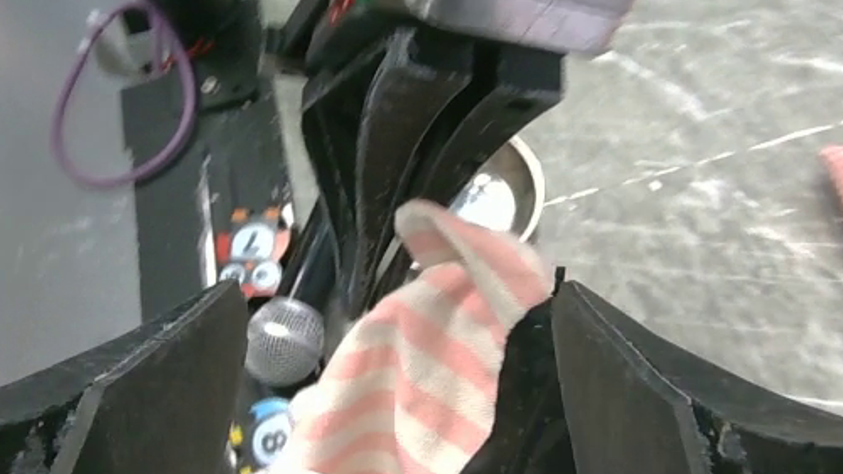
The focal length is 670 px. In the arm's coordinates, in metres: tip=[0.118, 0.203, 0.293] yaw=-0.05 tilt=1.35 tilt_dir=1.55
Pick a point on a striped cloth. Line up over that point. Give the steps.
Striped cloth: at (400, 409)
Where the gripper would land: (421, 348)
Gap right in the image: about -0.006 m
Gap up in the image: about -0.015 m
Image right, in the arm's axes = (cos(yaw), sin(yaw)) = (cos(-0.05), sin(-0.05)) = (0.999, -0.050)
Image up, in the arm's axes = (-sin(yaw), cos(yaw)) = (0.050, 0.999)
Move = gap right * image right + gap up * image up = -0.006 * (0.999, -0.050) + (-0.015) * (0.050, 0.999) = (-0.007, -0.015) m
New position = tip + move = (0.118, 0.203) + (-0.007, -0.015) = (0.111, 0.188) m
Distance to move = sqrt((-0.007)^2 + (-0.015)^2) = 0.017 m
Lined up to begin with (within 0.02 m)? 0.017 < 0.02, so yes
